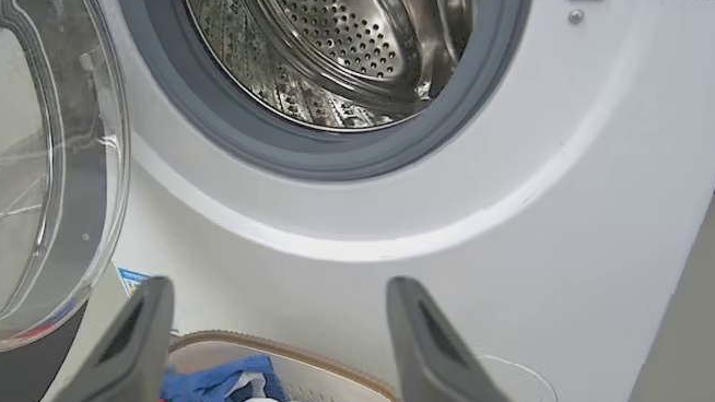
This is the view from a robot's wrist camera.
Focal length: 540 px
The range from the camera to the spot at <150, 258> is 65 centimeters.
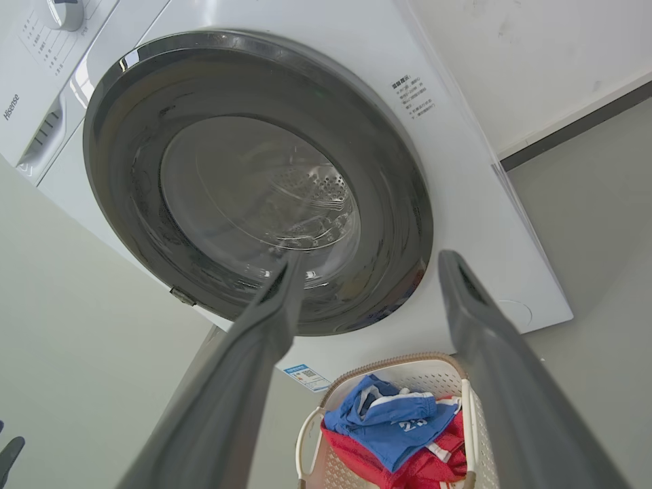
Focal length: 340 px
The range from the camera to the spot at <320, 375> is 79 centimeters.
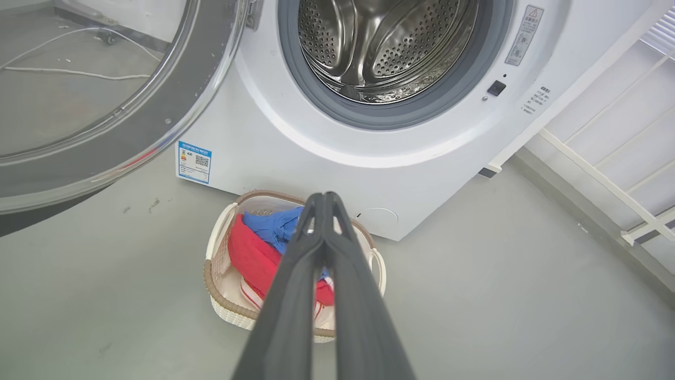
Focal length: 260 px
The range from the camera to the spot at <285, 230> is 45 centimeters.
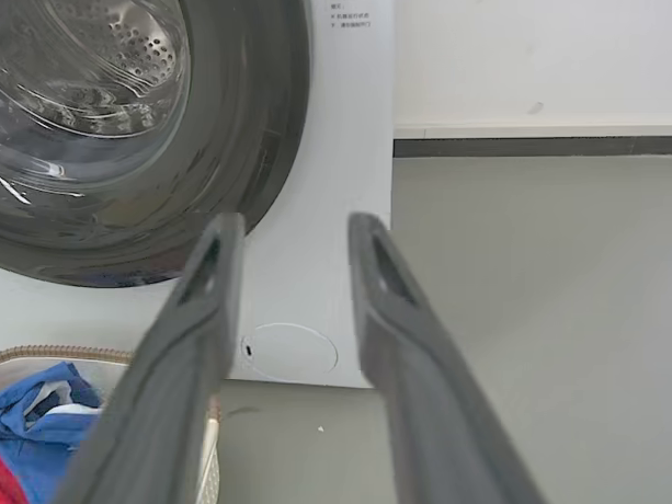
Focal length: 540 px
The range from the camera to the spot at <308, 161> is 47 centimeters.
